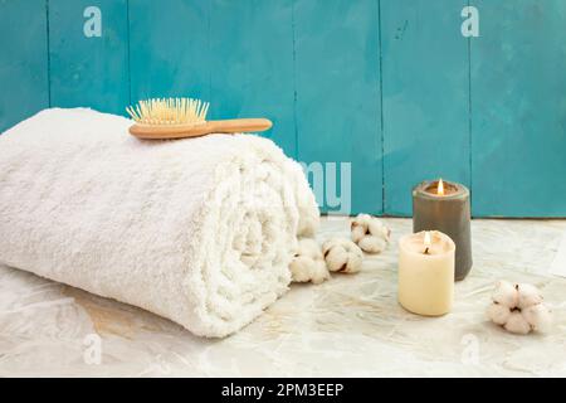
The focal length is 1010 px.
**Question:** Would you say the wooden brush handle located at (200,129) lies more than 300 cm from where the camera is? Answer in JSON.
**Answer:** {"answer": false}

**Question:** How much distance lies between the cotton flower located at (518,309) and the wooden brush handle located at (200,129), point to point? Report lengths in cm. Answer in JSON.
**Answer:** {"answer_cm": 41.1}

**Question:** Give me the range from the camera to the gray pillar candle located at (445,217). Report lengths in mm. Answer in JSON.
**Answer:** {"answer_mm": 1204}

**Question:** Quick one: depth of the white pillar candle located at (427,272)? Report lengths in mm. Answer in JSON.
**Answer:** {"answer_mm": 1132}

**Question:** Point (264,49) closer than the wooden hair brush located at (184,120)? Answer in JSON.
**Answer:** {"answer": false}

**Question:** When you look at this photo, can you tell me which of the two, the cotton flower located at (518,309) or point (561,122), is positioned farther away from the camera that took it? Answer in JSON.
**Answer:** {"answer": "point (561,122)"}

